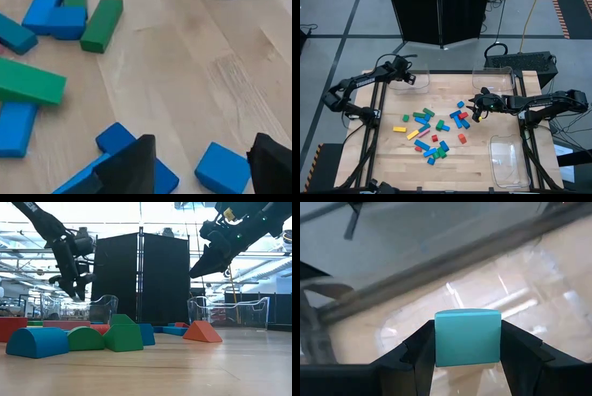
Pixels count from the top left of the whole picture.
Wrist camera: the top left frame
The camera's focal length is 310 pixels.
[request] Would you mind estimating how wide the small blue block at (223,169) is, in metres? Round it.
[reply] 0.04 metres
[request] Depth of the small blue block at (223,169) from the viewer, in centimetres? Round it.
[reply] 24 centimetres
